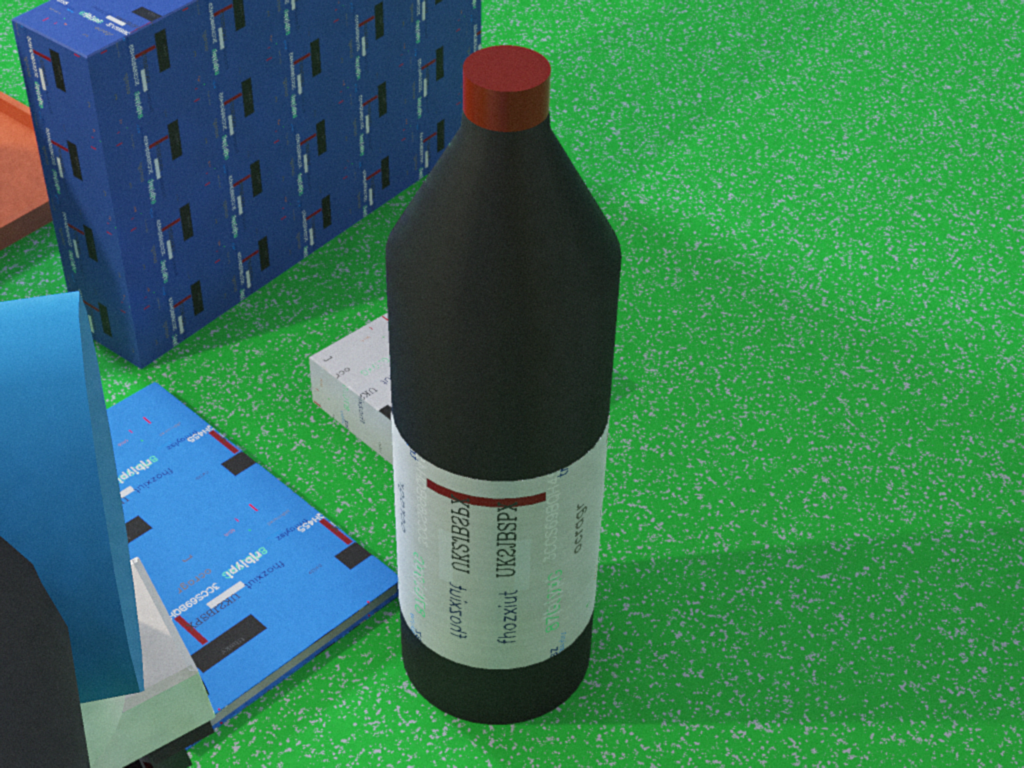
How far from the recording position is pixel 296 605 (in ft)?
2.551

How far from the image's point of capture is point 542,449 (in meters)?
0.631

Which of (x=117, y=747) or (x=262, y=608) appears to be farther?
(x=262, y=608)

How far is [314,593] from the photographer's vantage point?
2.570ft

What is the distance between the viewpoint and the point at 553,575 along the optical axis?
685 mm

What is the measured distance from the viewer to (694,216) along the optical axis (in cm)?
102.8

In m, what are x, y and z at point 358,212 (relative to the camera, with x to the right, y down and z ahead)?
(-0.093, -0.104, 1.012)

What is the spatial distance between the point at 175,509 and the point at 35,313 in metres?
0.470

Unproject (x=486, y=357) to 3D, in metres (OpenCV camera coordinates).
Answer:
(-0.009, -0.009, 0.597)

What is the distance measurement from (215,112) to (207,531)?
22.2cm

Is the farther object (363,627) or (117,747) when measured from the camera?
(363,627)

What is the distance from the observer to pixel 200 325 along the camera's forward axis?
93.7 cm

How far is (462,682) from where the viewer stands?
0.726 meters

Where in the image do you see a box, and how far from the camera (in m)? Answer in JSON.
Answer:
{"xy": [227, 140], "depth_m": 0.887}

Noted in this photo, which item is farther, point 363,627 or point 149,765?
point 363,627

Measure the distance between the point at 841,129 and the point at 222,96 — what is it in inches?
17.23

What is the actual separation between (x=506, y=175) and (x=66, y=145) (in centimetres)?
34.7

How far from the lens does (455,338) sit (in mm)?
594
